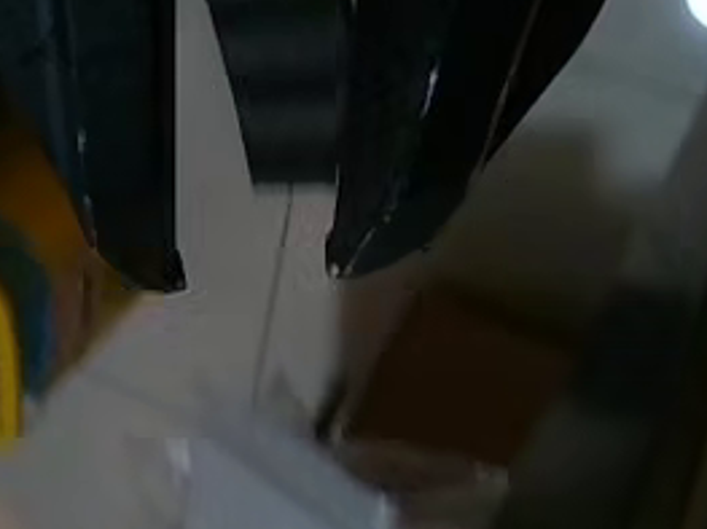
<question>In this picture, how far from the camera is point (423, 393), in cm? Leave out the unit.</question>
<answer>83.3</answer>
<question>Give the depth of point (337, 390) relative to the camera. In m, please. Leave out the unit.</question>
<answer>1.130</answer>
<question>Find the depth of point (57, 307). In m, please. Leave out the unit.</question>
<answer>0.897</answer>
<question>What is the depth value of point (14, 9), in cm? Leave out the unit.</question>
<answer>7.6</answer>
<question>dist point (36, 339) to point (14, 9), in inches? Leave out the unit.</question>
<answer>33.1</answer>
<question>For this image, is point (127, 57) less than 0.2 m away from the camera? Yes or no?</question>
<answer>Yes.</answer>
